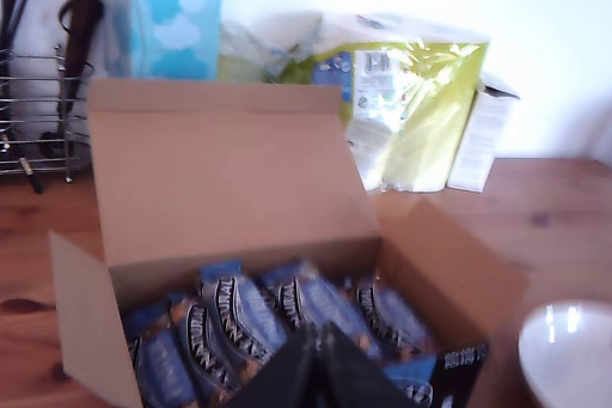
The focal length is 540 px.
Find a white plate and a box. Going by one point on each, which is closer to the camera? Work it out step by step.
White plate: pixel (597, 361), depth ≈ 47.2 cm
Box: pixel (164, 24), depth ≈ 55.7 cm
Depths: 47.2 < 55.7
Closer: white plate
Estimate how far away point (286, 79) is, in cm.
67.2
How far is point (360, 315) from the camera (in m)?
0.405
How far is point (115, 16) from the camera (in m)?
0.588
